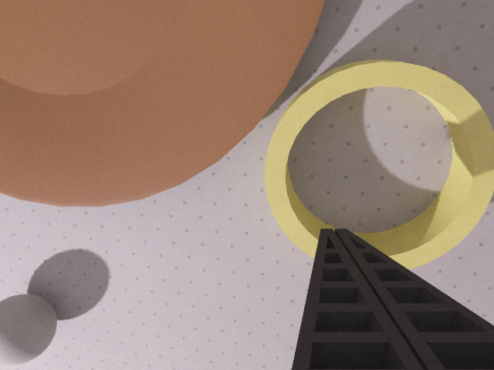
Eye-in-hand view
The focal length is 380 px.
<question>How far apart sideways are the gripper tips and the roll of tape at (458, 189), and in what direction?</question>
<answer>6 cm right.</answer>
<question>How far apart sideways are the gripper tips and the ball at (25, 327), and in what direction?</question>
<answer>16 cm left.</answer>
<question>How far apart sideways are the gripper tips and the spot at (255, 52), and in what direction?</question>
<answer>3 cm left.</answer>
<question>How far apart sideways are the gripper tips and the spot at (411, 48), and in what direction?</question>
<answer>3 cm right.</answer>
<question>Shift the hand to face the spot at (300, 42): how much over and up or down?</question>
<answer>1 cm left / 8 cm up.</answer>
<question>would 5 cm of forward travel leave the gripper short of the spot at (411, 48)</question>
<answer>No.</answer>
